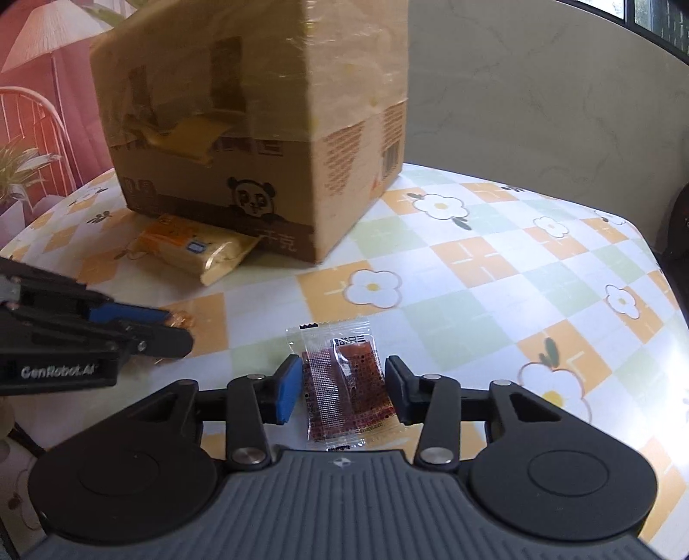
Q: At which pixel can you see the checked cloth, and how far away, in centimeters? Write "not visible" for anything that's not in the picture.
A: column 495, row 275, 22.8cm
